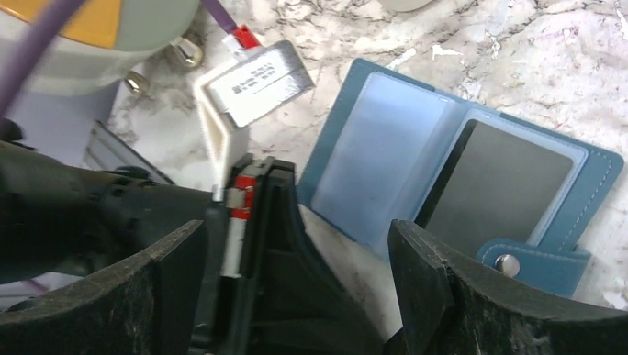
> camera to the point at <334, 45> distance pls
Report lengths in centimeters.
30cm from the camera.
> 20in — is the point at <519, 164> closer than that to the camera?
Yes.
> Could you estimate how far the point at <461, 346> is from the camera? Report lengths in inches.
Its depth is about 3in.
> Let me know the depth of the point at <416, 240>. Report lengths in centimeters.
Roughly 12cm from the viewpoint.
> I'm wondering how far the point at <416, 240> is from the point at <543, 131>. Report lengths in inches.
Straight line: 4in.
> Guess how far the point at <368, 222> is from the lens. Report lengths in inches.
Roughly 9in from the viewpoint.
